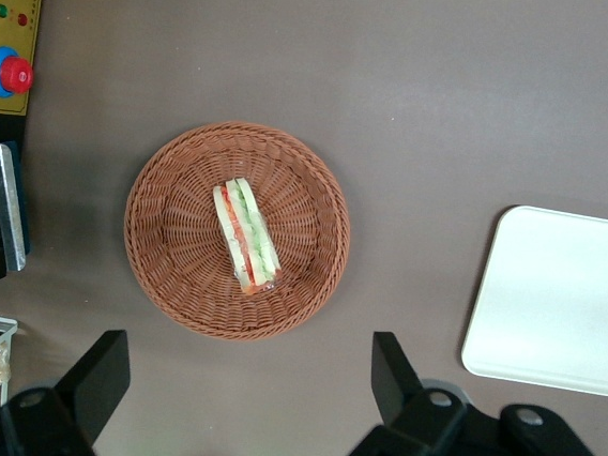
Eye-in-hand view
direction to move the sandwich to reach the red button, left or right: left
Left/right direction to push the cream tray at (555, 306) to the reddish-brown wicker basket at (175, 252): left.
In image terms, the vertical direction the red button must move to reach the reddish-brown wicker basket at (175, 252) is down.
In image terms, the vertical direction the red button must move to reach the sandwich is down.
